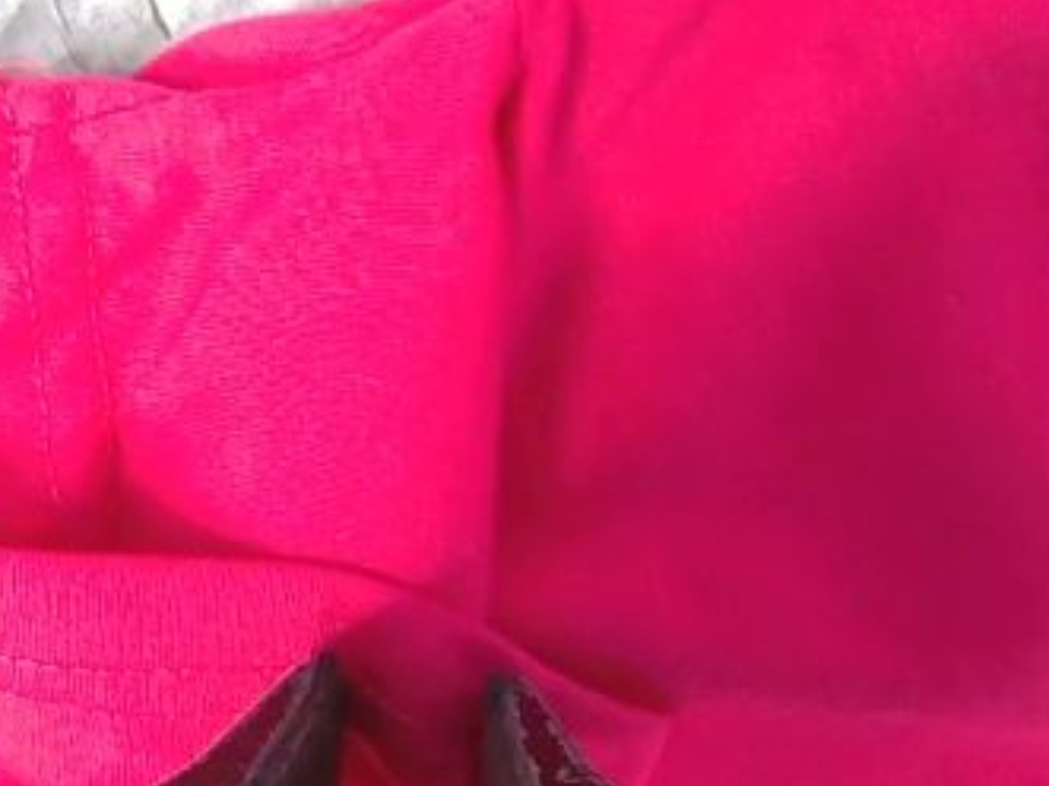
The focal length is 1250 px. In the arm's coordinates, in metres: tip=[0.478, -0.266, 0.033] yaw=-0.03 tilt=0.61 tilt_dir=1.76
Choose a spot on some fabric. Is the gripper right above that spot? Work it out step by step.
Fabric: pixel (854, 312)
Spot straight below the gripper: (409, 697)
Offset right in the image ~ 0.049 m
Offset up in the image ~ 0.046 m
Image right, in the arm's axes = (cos(yaw), sin(yaw)) = (cos(-0.03), sin(-0.03)) = (1.000, -0.030)
Image up, in the arm's axes = (-sin(yaw), cos(yaw)) = (0.030, 1.000)
Move = offset right * image right + offset up * image up = 0.049 * (1.000, -0.030) + 0.046 * (0.030, 1.000) = (0.050, 0.045) m
New position = tip + move = (0.478, -0.266) + (0.050, 0.045) = (0.528, -0.221) m
Length of the move = sqrt(0.050**2 + 0.045**2) = 0.067 m
Lined up (within 0.02 m)? 0.067 >= 0.02, so no
